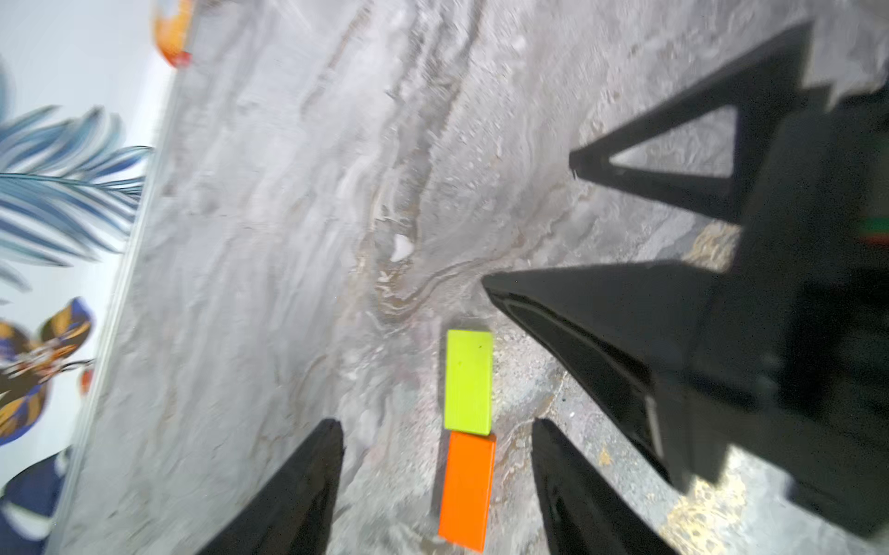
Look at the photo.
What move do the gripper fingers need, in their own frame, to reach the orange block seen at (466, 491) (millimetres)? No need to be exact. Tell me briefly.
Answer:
You'd move 18 mm right, 118 mm down and 50 mm forward.
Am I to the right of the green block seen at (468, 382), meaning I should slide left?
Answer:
No
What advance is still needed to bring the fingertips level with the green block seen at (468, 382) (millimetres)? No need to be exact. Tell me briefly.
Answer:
83 mm ahead.
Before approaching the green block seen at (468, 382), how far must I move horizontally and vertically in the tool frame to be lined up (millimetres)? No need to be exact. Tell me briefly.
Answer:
It's 20 mm right and 67 mm down.
